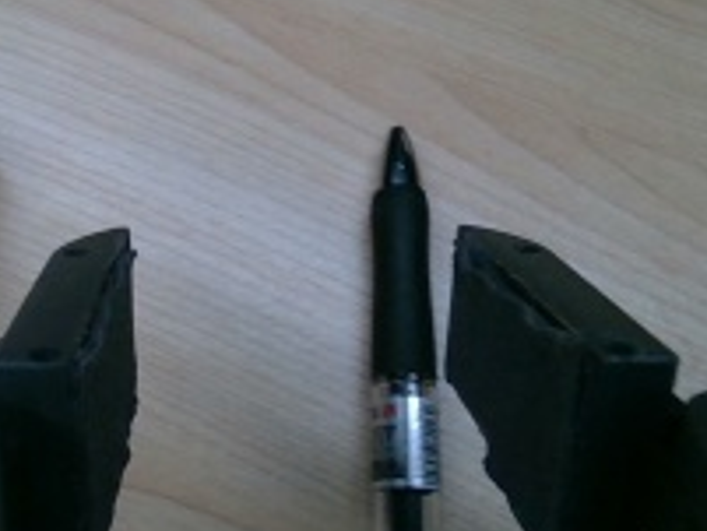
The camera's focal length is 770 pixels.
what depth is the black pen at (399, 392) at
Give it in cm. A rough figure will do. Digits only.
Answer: 14
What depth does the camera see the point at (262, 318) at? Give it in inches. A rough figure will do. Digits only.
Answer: 6
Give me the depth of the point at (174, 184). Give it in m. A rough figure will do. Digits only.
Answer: 0.16
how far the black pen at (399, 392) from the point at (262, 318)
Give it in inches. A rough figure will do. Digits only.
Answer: 1
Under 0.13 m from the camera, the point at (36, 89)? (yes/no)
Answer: no
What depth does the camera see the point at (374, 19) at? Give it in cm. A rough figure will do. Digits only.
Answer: 18
